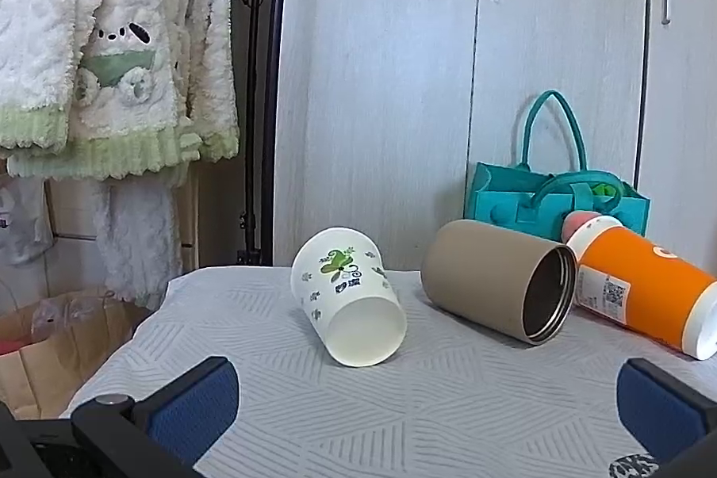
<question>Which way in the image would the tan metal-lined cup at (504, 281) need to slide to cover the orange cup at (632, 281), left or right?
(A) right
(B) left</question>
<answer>A</answer>
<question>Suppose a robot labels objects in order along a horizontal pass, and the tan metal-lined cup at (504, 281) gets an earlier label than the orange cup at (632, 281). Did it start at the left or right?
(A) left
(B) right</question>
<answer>A</answer>
